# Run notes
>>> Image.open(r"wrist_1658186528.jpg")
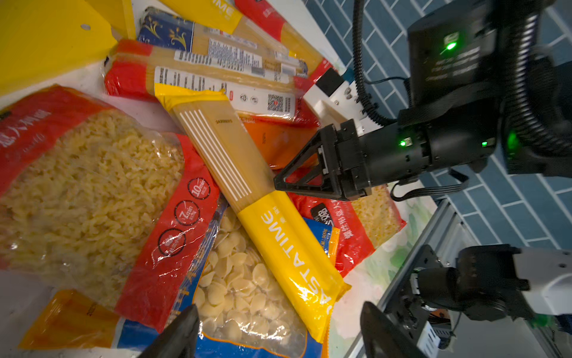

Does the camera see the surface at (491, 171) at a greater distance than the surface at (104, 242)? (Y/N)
Y
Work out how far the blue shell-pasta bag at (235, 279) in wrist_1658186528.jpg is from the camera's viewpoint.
21.1 cm or so.
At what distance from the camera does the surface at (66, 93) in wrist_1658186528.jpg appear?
About 20.0 cm from the camera.
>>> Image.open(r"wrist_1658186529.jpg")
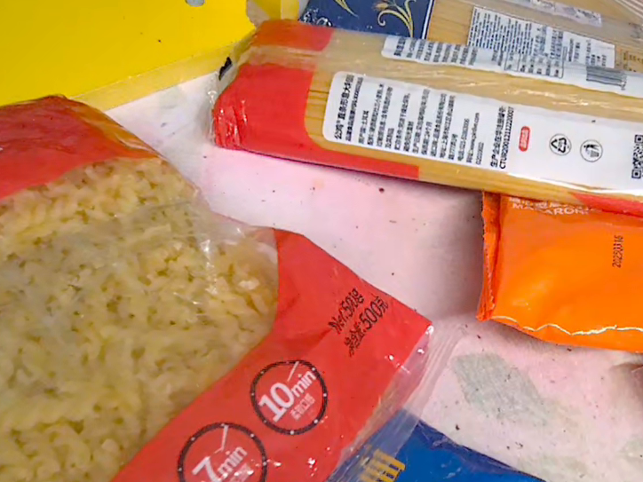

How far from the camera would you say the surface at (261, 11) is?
I'd say 38.8 cm.
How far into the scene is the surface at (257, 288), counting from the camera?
About 21.0 cm from the camera.
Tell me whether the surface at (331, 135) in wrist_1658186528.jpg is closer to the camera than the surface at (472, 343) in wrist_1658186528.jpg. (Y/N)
Y
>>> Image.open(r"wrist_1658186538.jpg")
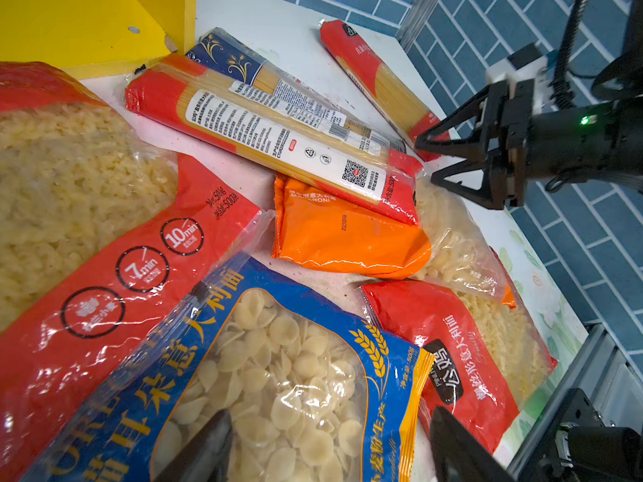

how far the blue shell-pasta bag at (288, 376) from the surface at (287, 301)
Looks like 4.9 cm.
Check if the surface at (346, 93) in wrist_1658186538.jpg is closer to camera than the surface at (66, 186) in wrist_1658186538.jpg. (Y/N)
N
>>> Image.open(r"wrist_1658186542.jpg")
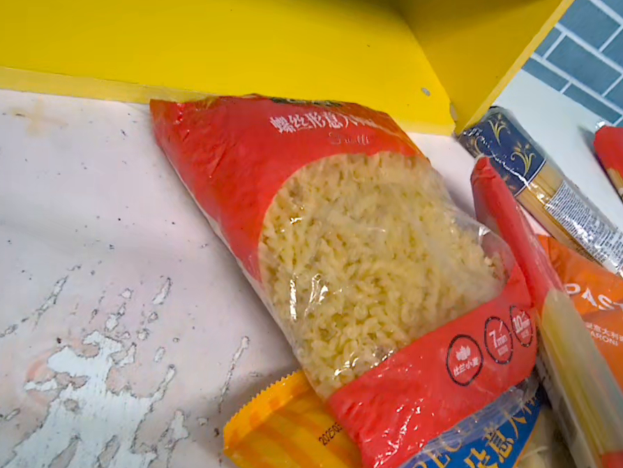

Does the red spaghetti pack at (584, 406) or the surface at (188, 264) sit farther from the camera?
The surface at (188, 264), by depth.
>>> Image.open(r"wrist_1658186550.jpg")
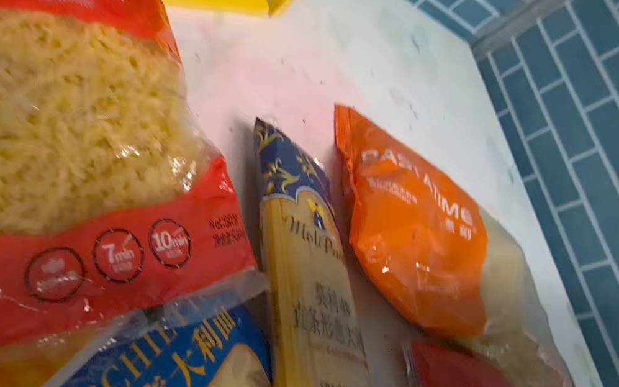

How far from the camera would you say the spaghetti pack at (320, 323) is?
The depth is 24.8 cm.
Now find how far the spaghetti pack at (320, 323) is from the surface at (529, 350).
Straight line: 24.0 cm.
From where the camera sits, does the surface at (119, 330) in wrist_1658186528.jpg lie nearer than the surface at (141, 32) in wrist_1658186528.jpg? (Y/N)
Y
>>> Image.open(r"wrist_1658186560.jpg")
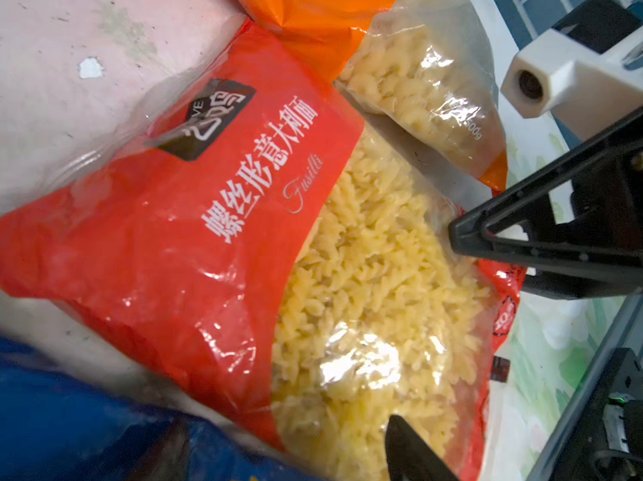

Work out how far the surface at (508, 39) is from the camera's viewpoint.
Maybe 44.7 cm.
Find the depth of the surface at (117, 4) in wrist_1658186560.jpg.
It's roughly 14.7 cm from the lens.
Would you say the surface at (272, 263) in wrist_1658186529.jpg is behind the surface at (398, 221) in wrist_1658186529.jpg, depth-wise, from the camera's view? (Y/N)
N
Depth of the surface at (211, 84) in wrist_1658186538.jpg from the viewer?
Somewhere near 27.5 cm.
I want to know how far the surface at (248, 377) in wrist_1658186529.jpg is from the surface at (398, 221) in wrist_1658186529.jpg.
Around 15.5 cm, point to point.
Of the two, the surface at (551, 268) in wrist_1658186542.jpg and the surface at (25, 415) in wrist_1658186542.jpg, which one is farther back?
It would be the surface at (551, 268) in wrist_1658186542.jpg.
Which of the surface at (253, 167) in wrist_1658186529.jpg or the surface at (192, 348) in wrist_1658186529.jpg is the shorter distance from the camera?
The closer one is the surface at (192, 348) in wrist_1658186529.jpg.
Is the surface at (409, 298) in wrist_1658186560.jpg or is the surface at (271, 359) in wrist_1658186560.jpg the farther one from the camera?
The farther one is the surface at (409, 298) in wrist_1658186560.jpg.
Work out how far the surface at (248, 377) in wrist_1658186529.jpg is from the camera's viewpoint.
About 18.0 cm.
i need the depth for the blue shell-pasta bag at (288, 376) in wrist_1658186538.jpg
It's roughly 17.5 cm from the lens.
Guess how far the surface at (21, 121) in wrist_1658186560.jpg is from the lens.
It's about 10.8 cm away.
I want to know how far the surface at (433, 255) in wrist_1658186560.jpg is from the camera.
15.0 cm.
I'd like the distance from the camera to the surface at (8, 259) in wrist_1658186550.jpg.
Depth: 13.0 cm.
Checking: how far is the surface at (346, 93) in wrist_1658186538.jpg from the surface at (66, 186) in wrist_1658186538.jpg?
~39.7 cm
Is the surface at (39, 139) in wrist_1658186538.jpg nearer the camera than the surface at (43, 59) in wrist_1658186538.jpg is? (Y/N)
Y
